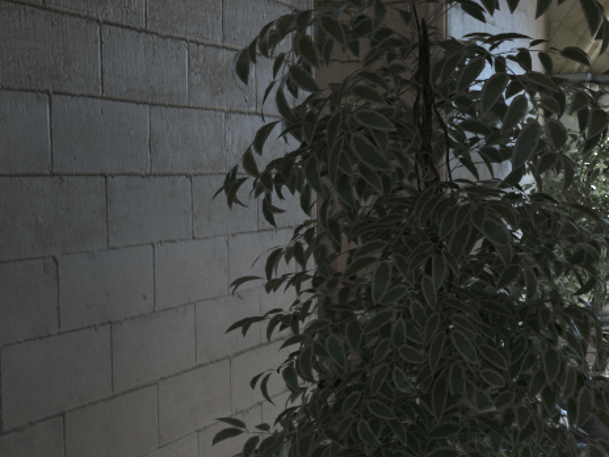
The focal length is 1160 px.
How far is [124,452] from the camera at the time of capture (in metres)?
2.19

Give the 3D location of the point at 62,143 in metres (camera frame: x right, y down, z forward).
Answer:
(-0.42, -0.14, 2.01)

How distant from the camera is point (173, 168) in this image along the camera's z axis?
7.82ft

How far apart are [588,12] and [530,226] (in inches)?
15.2

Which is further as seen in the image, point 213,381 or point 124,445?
point 213,381

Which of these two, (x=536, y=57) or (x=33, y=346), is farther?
(x=536, y=57)

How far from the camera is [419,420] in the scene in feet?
6.37

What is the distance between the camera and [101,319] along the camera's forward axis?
2121 mm

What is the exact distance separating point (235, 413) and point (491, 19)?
9.33ft

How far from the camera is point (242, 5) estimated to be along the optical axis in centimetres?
269

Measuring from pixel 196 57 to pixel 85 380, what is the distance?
0.77 meters

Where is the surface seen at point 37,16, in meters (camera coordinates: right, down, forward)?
(-0.44, -0.35, 1.95)

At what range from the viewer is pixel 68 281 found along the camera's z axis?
2.02 metres

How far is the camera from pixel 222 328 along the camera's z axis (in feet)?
8.49

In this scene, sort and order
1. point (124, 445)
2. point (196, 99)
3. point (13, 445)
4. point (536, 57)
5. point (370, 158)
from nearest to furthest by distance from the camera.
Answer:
1. point (370, 158)
2. point (13, 445)
3. point (124, 445)
4. point (196, 99)
5. point (536, 57)

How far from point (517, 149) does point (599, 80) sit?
4.70 m

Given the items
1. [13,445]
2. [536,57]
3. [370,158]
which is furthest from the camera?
[536,57]

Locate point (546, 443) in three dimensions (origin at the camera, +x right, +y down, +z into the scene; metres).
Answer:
(0.39, 0.35, 1.87)

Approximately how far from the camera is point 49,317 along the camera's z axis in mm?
1967

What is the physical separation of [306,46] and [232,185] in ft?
0.84

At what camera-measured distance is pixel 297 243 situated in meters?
1.93

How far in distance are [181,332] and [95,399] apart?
349mm

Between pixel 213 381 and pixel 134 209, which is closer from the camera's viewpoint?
pixel 134 209
